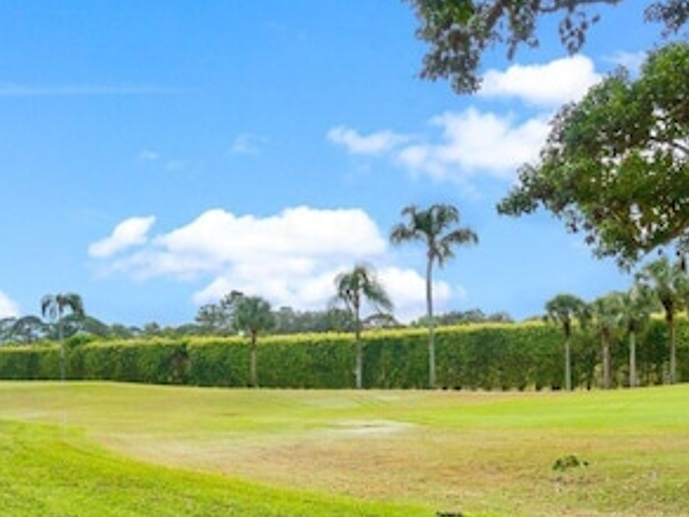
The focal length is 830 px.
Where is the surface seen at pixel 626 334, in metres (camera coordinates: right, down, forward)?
(14.94, 4.08, 45.32)

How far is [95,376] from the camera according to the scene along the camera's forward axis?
2278 inches

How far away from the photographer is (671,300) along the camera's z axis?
43123 millimetres

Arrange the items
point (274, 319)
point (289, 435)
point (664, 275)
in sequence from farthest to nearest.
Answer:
point (274, 319)
point (664, 275)
point (289, 435)

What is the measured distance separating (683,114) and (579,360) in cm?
3631

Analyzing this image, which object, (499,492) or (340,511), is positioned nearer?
(340,511)

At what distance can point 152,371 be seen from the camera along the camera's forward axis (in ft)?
181

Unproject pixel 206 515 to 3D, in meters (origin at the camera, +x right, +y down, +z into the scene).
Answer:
(-1.33, 2.46, 7.83)

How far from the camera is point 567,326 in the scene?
1740 inches

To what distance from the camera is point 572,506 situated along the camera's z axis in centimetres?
960

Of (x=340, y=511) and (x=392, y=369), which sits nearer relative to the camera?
(x=340, y=511)

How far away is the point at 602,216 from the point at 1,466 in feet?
31.4

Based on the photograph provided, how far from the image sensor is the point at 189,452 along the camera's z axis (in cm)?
1596

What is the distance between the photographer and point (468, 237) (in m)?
49.2

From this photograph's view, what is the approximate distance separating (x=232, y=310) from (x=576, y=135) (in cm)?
4380

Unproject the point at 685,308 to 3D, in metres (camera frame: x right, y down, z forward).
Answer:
(17.76, 2.65, 44.76)

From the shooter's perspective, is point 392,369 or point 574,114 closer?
point 574,114

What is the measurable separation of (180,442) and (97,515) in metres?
10.5

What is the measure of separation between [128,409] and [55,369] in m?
29.5

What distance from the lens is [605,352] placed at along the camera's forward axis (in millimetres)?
44716

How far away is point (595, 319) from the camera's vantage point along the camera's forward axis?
43689 mm

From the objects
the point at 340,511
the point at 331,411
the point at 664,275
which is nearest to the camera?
the point at 340,511

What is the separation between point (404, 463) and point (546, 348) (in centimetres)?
3297
